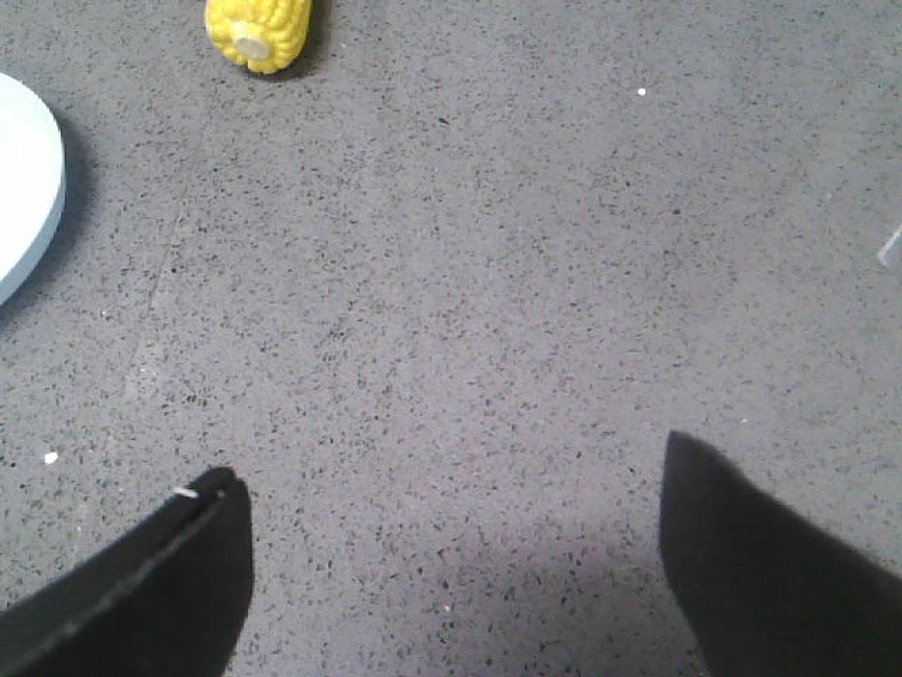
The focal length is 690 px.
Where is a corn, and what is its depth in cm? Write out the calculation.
Location: (261, 34)
Opposite edges: (210, 36), (305, 36)
Apparent size = 305 − 210 = 95 px
True size ≈ 4.7 cm
Depth = focal length × true size ÷ apparent size = 690 × 4.7 ÷ 95 = 34.1 cm
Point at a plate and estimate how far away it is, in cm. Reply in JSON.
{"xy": [33, 169], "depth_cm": 33.9}
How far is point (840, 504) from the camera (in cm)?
26.1
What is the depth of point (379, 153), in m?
0.353
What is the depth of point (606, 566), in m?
0.251
